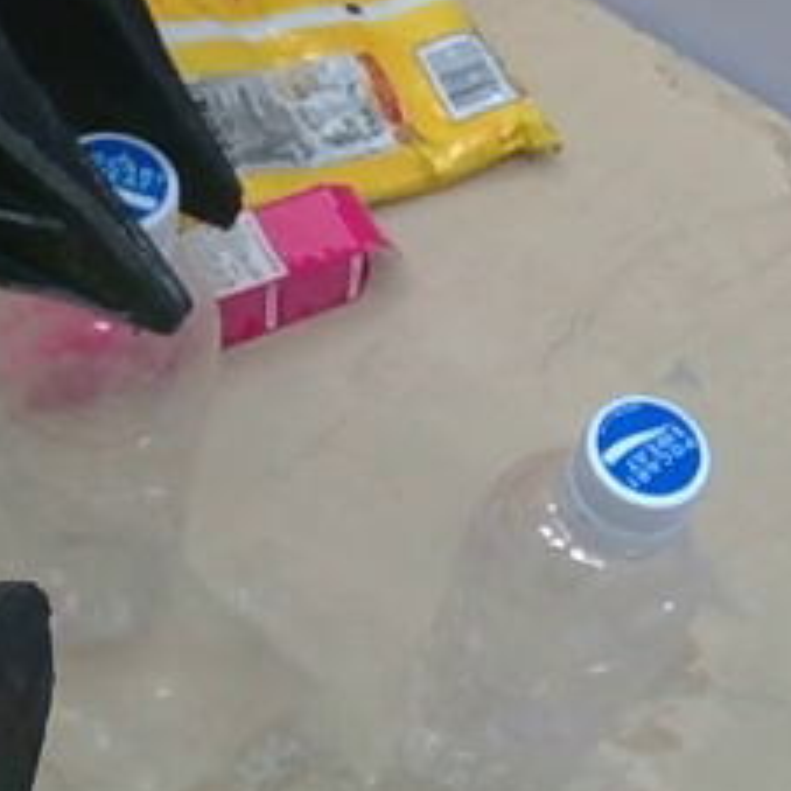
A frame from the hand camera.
Q1. After a quarter turn clockwise of the image, which of the yellow snack packet at (x=334, y=61) or the white cap at (x=645, y=453) lies closer to the left edge?
[A] the yellow snack packet [B] the white cap
A1. [B] the white cap

Q2. If the yellow snack packet at (x=334, y=61) were turned to face the white cap at (x=645, y=453), would it be facing to the right or left in the photo?
[A] left [B] right
A2. [B] right

Q3. In the camera's view, which way would the white cap at (x=645, y=453) need to slide to line up with the yellow snack packet at (x=334, y=61): left or right?
[A] left [B] right
A3. [A] left

Q4. If a level laser beam moves downward across the image from its top, which of the yellow snack packet at (x=334, y=61) or the white cap at (x=645, y=453) does it cross first?
[A] the yellow snack packet [B] the white cap
A4. [A] the yellow snack packet

